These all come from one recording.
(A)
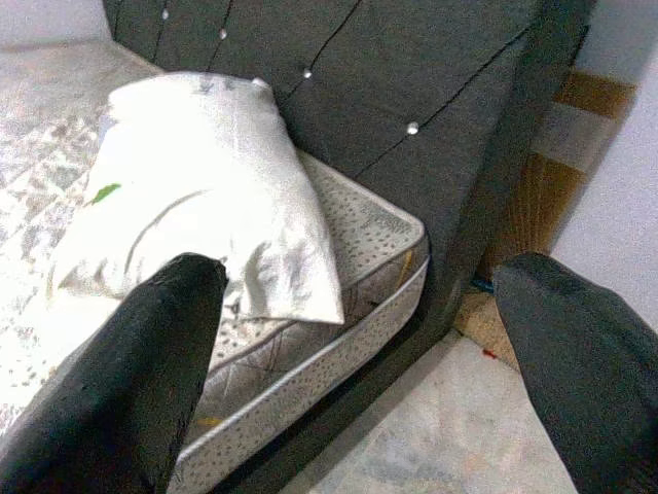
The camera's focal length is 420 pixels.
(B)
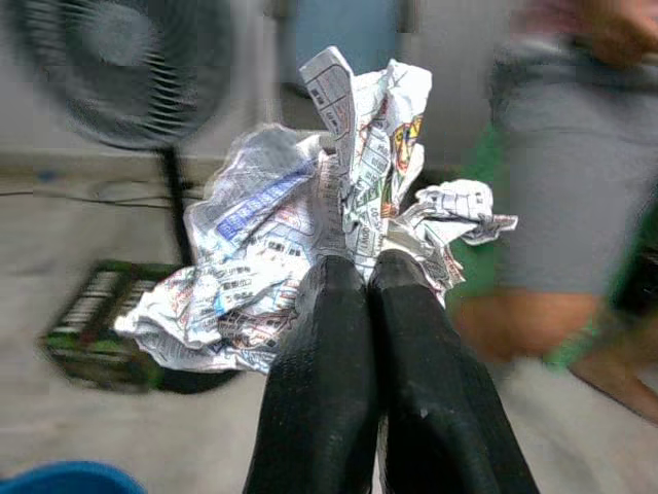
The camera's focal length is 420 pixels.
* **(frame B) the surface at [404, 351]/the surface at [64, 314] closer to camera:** The surface at [404, 351].
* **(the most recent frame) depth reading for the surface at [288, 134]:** 13.1 cm.
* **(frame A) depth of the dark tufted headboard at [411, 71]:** 62.6 cm.
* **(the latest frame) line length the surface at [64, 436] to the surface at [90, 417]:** 5.1 cm.
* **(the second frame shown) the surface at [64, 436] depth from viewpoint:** 79.0 cm.
